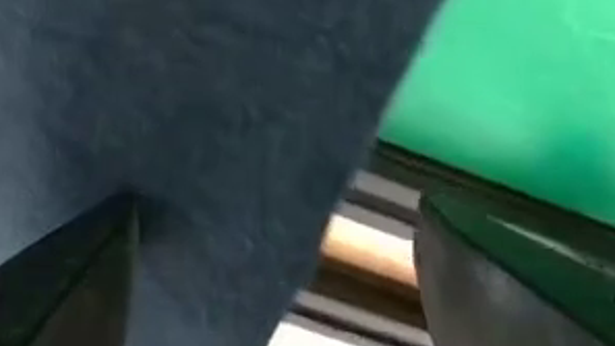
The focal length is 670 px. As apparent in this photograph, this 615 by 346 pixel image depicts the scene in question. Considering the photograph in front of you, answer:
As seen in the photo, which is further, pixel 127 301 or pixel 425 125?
pixel 425 125

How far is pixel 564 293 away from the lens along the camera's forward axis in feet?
0.250

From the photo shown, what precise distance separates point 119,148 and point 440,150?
0.475ft

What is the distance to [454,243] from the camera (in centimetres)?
9.2

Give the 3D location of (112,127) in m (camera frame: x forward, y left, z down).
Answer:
(0.103, 0.031, -0.007)

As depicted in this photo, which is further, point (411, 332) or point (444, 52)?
point (411, 332)

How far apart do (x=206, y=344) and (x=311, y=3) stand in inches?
2.41

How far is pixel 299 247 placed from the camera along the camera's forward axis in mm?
108

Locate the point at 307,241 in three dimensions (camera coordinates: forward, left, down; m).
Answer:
(0.107, 0.000, 0.010)

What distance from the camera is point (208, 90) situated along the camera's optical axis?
0.099m

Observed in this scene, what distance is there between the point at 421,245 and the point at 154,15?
52 millimetres

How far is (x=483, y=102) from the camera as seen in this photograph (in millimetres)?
217

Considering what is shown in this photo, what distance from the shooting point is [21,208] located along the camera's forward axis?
4.48 inches

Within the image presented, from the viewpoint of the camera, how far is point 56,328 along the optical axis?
0.066 metres

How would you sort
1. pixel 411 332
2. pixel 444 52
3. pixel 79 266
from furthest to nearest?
pixel 411 332, pixel 444 52, pixel 79 266

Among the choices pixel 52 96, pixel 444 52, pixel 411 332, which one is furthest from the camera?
pixel 411 332

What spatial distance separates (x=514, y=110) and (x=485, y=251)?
143 mm

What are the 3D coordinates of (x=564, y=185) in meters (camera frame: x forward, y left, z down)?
(0.239, -0.083, 0.003)

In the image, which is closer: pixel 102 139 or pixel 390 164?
pixel 102 139

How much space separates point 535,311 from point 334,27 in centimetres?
4.3

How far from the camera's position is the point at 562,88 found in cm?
21.4

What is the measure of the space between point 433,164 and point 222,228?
0.452ft

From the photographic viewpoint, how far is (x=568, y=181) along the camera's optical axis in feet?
0.779
